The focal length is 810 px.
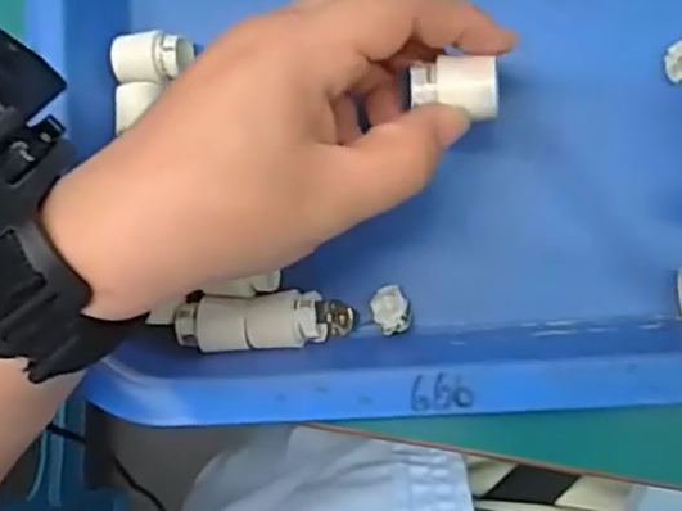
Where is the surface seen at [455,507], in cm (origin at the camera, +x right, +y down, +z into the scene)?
(4.3, 9.6, 30.7)

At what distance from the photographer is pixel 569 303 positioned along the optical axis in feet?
1.006

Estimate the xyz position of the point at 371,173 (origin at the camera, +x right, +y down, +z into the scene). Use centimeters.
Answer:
(0.9, -2.3, 22.8)

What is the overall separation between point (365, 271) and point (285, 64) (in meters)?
0.118

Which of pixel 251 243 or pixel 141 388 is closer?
pixel 251 243

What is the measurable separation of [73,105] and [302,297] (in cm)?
11.2

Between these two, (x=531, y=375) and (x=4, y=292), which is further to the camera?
(x=531, y=375)

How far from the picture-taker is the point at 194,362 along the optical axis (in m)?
0.309

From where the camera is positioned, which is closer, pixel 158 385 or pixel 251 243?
pixel 251 243

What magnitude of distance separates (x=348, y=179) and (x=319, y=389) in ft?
0.284

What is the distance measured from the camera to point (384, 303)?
0.302m

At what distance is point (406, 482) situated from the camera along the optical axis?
0.322 m

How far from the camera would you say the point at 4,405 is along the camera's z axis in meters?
0.268

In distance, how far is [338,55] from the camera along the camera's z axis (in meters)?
0.223

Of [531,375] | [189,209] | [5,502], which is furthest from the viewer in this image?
[5,502]

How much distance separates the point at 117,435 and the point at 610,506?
870mm

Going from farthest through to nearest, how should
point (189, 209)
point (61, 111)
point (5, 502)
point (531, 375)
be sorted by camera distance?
point (5, 502) → point (61, 111) → point (531, 375) → point (189, 209)

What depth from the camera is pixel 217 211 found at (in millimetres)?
218

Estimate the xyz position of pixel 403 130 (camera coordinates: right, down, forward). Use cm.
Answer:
(1.8, -3.6, 23.4)

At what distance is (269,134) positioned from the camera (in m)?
0.216

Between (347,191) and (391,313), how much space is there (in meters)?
0.084

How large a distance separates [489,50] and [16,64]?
13.9 centimetres

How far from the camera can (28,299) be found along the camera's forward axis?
8.66 inches
